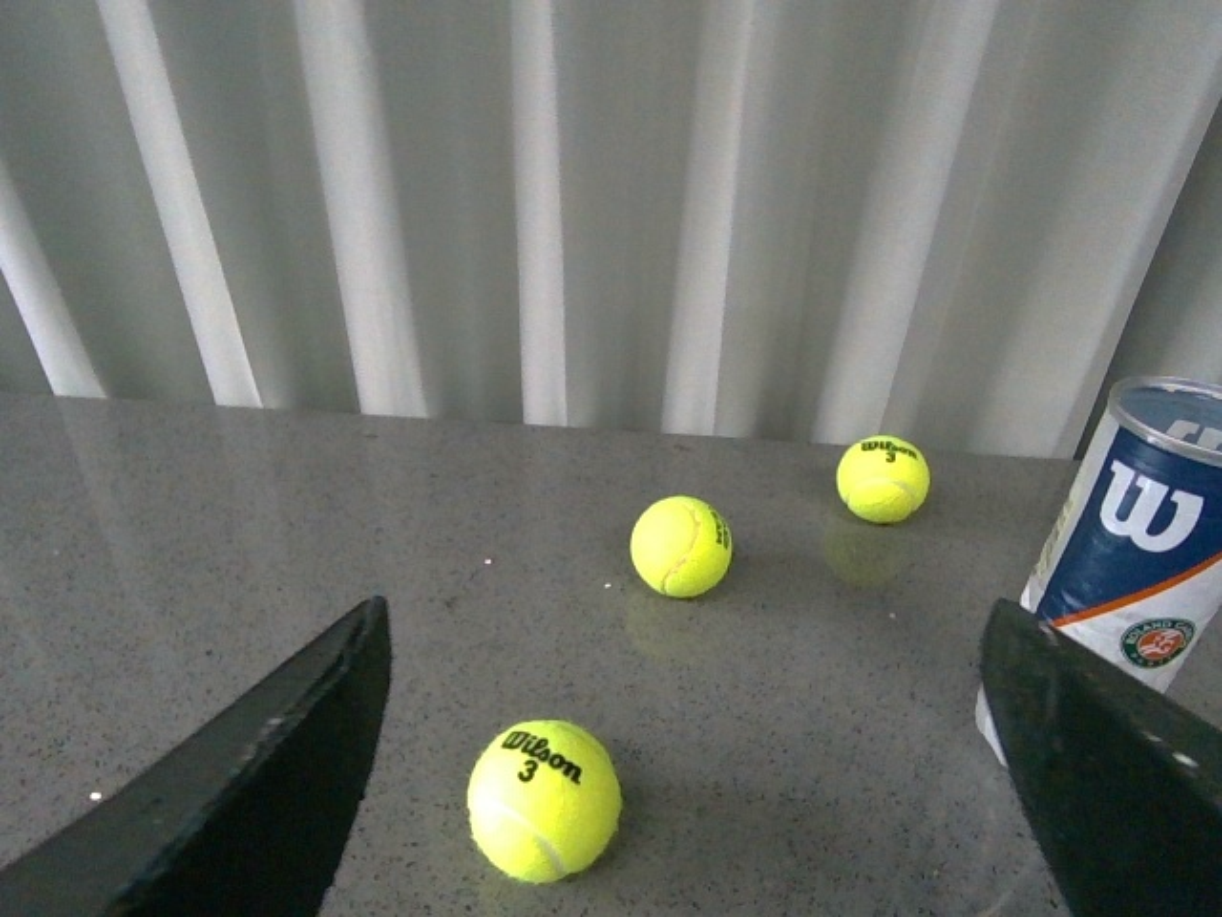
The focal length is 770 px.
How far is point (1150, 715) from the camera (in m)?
0.076
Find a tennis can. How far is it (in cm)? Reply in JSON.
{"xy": [1137, 554], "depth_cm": 31.4}
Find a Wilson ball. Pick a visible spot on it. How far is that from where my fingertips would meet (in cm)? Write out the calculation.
Where the fingertips would meet: at (676, 630), depth ~ 10.2 cm
Wilson ball: at (545, 799), depth ~ 31.3 cm
Forward = object depth - fingertip depth = 31.3 - 10.2 = 21.1 cm
Right of the fingertips ~ -3.6 cm
Down from the fingertips ~ 11.4 cm
Distance = sqrt(forward**2 + right**2 + down**2) = sqrt(21.1**2 + (-3.6)**2 + 11.4**2) = 24.3 cm
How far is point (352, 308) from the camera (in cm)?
66.8
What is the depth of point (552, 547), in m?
0.552
